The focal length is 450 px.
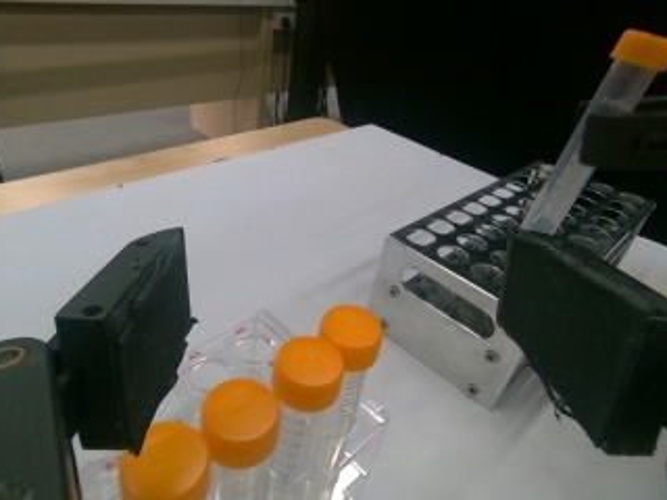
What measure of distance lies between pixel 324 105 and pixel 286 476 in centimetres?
163.8

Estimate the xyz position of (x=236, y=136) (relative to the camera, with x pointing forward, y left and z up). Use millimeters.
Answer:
(636, 138, 162)

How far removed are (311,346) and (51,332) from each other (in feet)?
0.727

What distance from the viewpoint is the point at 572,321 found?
0.268ft

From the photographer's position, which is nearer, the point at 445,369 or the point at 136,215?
the point at 445,369

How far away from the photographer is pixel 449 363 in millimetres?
290

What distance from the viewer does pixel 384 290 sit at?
1.011 ft

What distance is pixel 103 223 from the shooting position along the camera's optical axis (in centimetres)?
38.0

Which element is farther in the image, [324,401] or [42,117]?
[42,117]

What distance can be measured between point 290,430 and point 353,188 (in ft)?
1.282

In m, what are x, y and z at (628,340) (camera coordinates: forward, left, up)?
(0.070, -0.043, -0.013)

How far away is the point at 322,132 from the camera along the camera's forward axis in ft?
2.296

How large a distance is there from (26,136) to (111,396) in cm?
247.9

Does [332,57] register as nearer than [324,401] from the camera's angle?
No

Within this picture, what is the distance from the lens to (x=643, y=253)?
47.7 centimetres

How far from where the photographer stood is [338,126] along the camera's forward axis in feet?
2.414

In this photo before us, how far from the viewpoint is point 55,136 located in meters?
2.067

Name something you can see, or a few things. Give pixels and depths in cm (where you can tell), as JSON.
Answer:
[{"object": "clear plastic tube rack", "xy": [259, 338]}, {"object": "perforated metal rack", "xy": [482, 255], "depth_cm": 28.7}]
